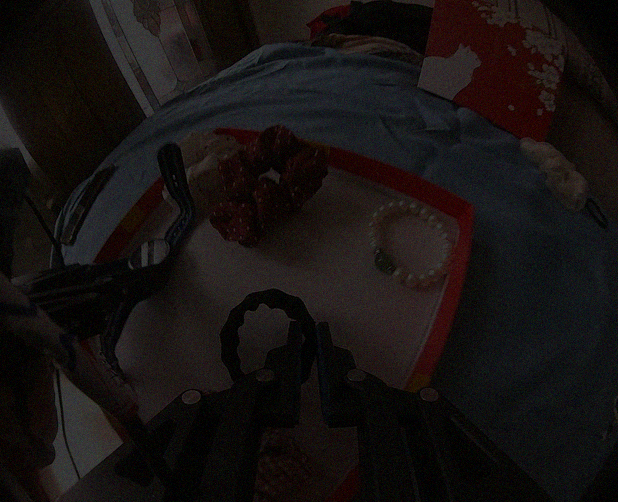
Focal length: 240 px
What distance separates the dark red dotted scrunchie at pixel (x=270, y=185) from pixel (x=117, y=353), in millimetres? The distance is about 184 mm.
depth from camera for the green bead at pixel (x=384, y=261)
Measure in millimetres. I'd estimate 144 mm.
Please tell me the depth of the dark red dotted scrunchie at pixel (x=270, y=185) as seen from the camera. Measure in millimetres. The dark red dotted scrunchie at pixel (x=270, y=185) sits about 149 mm away.
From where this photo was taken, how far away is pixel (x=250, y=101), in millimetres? Looks like 300 mm.
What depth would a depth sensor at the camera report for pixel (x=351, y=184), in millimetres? Roughly 183 mm from the viewpoint.
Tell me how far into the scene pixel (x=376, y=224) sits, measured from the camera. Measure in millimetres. The depth is 160 mm.
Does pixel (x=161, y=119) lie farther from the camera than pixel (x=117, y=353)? yes
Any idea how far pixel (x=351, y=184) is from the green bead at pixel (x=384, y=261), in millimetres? 76 mm or so.
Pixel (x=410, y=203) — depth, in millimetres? 166 mm.
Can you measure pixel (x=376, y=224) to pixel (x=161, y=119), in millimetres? It comes to 486 mm.
